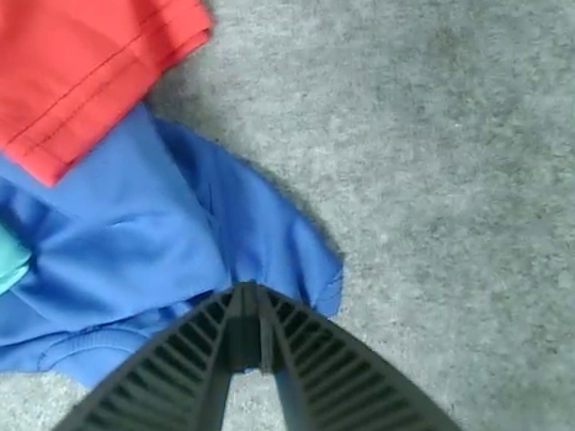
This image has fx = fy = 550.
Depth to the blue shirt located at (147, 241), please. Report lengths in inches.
8.6 in
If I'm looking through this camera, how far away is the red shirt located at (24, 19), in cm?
19.5 cm
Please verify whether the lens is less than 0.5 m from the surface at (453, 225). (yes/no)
Yes
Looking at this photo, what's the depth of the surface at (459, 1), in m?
0.240 m
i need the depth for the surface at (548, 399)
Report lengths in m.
0.259 m
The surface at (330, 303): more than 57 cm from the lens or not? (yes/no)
No
